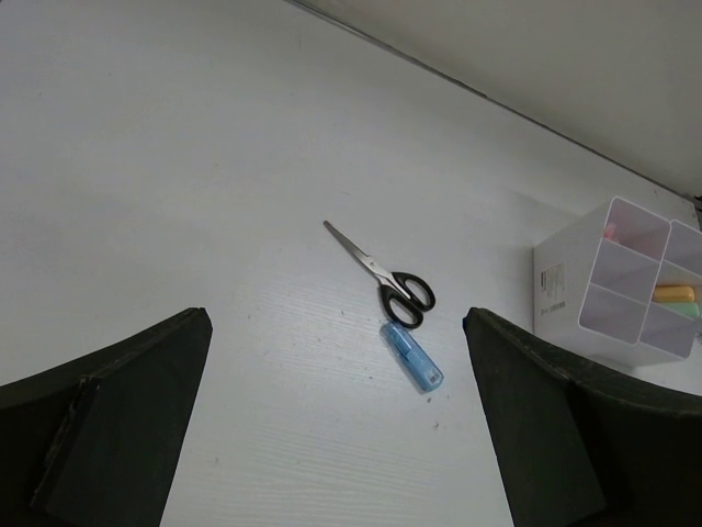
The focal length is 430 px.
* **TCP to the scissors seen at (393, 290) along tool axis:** 20.3 cm
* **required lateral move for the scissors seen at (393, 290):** Right
